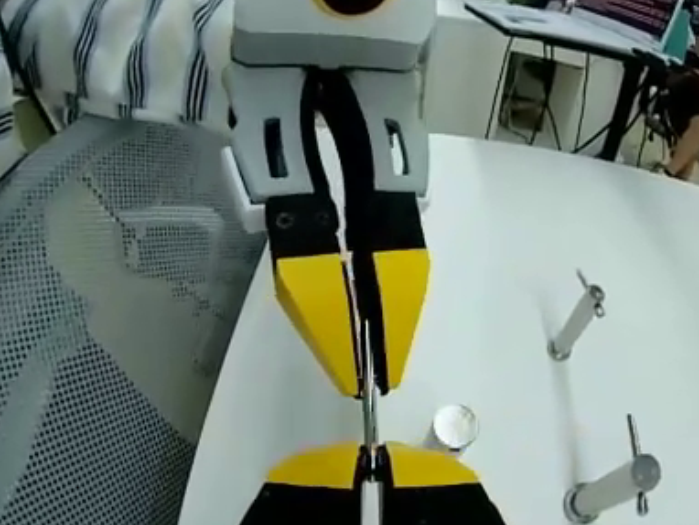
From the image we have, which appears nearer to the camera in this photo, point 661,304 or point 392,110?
point 392,110

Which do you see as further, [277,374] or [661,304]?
[661,304]

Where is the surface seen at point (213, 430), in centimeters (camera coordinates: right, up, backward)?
(-8.2, -10.0, -20.7)

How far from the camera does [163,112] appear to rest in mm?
224

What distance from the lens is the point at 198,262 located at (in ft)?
0.94

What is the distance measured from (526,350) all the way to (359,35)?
0.730ft

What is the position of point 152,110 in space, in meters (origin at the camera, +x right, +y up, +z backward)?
(-0.132, 0.103, -0.223)

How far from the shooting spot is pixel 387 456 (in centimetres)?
10.2

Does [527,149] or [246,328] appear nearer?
[246,328]

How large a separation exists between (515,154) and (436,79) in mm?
1637

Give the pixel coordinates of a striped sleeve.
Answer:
[17, 30]

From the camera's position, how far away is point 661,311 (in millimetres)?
266

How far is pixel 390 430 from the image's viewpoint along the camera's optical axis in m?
0.21

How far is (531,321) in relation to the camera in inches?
10.44

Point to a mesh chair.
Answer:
(55, 375)

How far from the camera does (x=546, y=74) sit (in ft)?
6.17

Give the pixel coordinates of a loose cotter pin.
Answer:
[366, 421]

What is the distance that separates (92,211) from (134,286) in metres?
0.06

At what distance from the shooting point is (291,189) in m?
0.13

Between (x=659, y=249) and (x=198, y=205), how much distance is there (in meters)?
0.46
